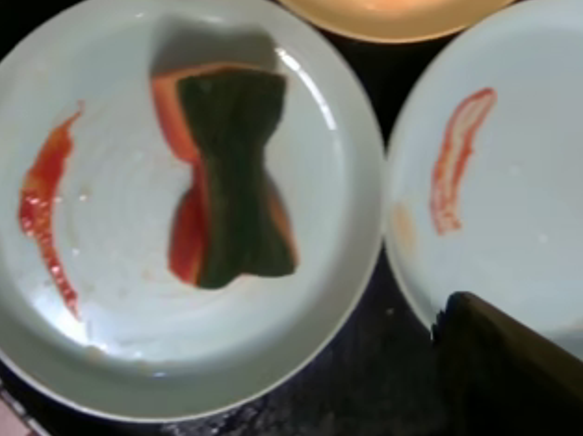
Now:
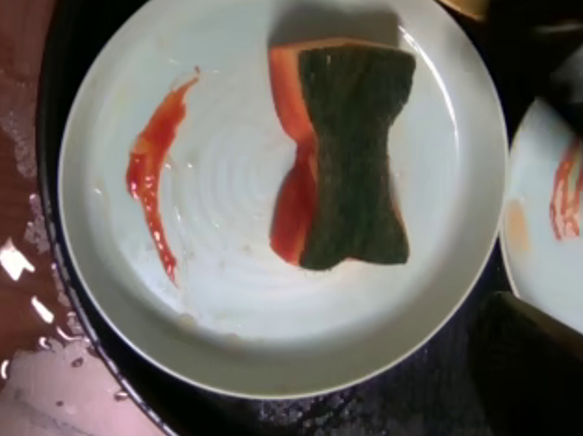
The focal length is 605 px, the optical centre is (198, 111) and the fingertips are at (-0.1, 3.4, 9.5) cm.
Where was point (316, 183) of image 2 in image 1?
[207, 204]
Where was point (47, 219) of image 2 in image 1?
out of view
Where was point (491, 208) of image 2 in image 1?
[372, 213]
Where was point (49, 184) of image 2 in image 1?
out of view
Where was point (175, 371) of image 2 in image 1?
[84, 406]
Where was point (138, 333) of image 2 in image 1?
[43, 371]
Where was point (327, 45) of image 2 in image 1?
[206, 71]
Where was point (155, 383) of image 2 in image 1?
[64, 420]
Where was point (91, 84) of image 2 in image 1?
out of view
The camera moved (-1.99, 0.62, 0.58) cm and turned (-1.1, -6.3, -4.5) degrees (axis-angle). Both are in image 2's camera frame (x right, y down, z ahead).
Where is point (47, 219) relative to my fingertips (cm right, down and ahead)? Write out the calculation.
Same point in image 1: out of view, so can't triangulate
Depth ≈ 24.8 cm
Right of the camera = (x − centre x) × depth ÷ focal length = (47 − 198) × 24.8 ÷ 605 = -6.2 cm
Down from the camera = (y − centre y) × depth ÷ focal length = (219 − 111) × 24.8 ÷ 605 = 4.4 cm
From the fingertips = (right, down, depth) − fingertips = (-6.2, 4.4, 24.8) − (-0.1, 3.4, 9.5) = (-6.1, 1.0, 15.3) cm
Is that point where the fingertips would close? no
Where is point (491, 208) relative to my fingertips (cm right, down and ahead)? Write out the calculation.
Same point in image 1: (372, 213)
Lens distortion: small
Without the rotation = (372, 213) rotated by (1.1, 6.3, 4.5) degrees = (437, 221)
Parallax in x = 437 − 491 = -54 px
Pixels from centre = 437 − 198 = 239 px
Depth = (focal length × move right − pixels from centre × move ahead) ÷ parallax = (605 × (-1.99) − 239 × 0.58) ÷ (-54) = (-1203.95 − 138.62) ÷ (-54) = -1342.57 ÷ (-54) = 24.9 cm
Right of the camera = (x − centre x) × depth ÷ focal length = (491 − 198) × 24.9 ÷ 605 = 12.1 cm
Down from the camera = (y − centre y) × depth ÷ focal length = (208 − 111) × 24.9 ÷ 605 = 4.0 cm
From the fingertips = (right, down, depth) − fingertips = (12.1, 4.0, 24.9) − (-0.1, 3.4, 9.5) = (12.2, 0.6, 15.4) cm
Is that point where the fingertips would close? no
